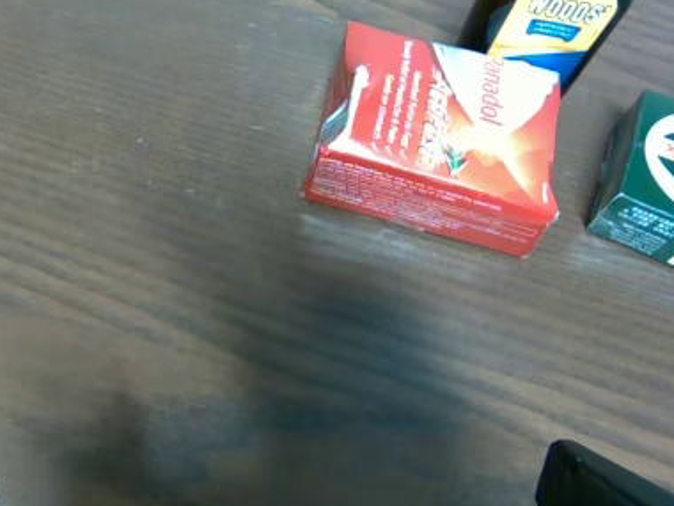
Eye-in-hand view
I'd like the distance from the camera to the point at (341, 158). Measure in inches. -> Around 8.0 in
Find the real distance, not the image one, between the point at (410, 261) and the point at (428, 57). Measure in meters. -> Around 0.077 m
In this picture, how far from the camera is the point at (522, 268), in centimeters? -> Around 22.8 cm
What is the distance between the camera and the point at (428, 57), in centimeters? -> Around 22.6 cm
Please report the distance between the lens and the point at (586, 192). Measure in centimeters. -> Around 25.4 cm
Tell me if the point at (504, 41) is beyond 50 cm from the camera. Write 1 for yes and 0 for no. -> 0
